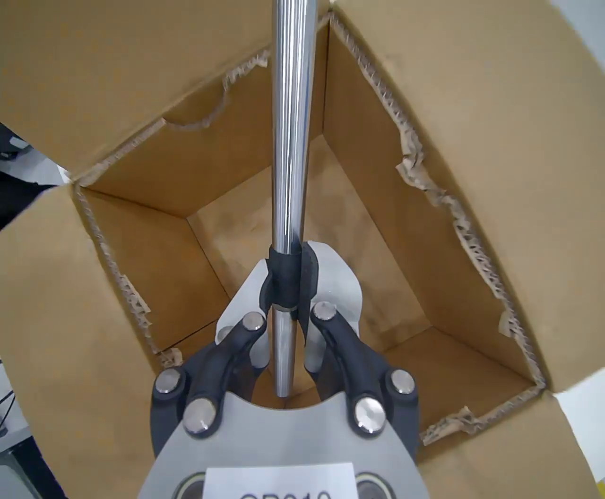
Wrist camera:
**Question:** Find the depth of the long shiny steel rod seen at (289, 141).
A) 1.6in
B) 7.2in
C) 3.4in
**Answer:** C

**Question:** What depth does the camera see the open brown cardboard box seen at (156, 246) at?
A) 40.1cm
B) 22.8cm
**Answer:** B

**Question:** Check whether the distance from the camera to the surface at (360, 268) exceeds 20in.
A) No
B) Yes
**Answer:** A

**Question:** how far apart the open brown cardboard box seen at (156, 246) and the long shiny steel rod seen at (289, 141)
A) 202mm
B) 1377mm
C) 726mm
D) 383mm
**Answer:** A

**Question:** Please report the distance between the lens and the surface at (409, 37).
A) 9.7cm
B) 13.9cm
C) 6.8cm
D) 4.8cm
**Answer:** B

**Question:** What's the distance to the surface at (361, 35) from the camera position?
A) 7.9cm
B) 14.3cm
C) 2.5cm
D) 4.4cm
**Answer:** B

